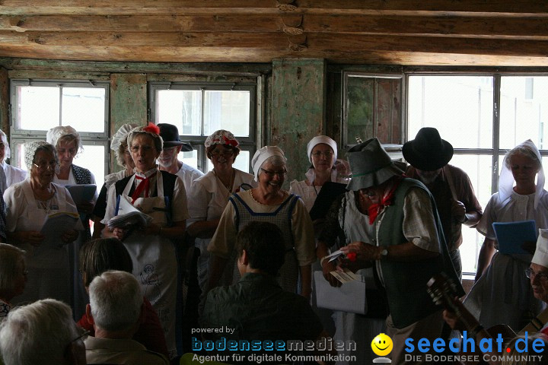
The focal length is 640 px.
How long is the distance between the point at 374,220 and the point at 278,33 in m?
2.99

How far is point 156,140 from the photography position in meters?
3.93

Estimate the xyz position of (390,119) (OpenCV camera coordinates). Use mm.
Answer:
(1176, -636, 6488)

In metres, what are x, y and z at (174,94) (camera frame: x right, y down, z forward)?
(-1.05, -0.93, 6.75)

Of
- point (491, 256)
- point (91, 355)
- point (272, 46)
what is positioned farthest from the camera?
point (272, 46)

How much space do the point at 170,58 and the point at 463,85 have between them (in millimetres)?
2975

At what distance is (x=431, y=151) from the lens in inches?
161

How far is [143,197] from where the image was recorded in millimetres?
3836

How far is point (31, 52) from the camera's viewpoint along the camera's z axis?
6.27m

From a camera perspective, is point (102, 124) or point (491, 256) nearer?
point (491, 256)

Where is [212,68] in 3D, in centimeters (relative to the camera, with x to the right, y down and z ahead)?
(-62, -117, 653)

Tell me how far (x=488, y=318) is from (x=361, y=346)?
98 centimetres

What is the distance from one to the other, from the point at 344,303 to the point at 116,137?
8.49 ft

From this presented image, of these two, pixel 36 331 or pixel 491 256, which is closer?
pixel 36 331

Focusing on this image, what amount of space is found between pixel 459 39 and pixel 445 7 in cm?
87

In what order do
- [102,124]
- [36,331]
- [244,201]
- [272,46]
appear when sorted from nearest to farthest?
[36,331], [244,201], [272,46], [102,124]

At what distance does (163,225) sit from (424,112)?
3.71 m

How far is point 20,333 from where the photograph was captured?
1.84 meters

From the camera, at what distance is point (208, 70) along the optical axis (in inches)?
257

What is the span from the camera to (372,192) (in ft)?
10.3

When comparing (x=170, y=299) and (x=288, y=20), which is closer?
(x=170, y=299)

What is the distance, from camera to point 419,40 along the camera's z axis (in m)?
5.63

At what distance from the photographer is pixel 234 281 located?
3.85 m
